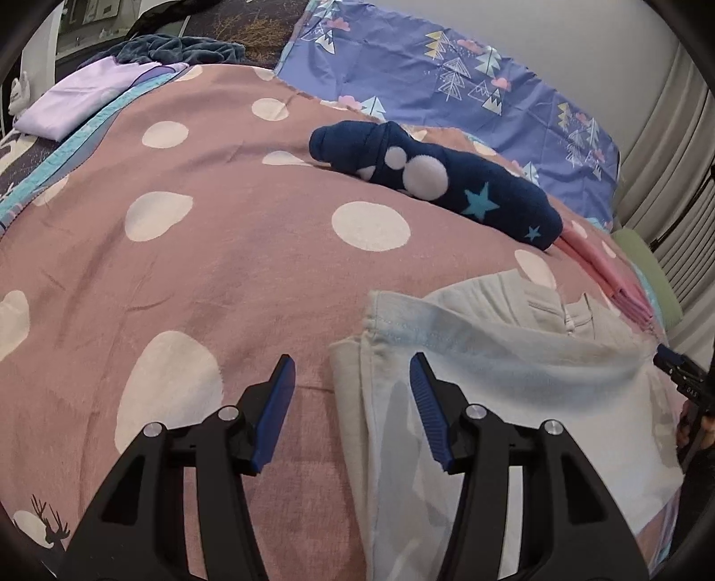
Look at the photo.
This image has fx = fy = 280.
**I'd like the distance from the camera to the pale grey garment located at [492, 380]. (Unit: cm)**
14.5 centimetres.

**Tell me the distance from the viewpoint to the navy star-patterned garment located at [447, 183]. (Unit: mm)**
319 millimetres.

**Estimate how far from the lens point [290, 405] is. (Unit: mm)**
121 millimetres.

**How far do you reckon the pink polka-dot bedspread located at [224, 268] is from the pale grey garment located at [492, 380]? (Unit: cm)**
18.3 centimetres.

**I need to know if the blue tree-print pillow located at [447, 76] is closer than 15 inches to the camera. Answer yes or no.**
No.

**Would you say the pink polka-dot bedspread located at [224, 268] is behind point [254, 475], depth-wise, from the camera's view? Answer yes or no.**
Yes.

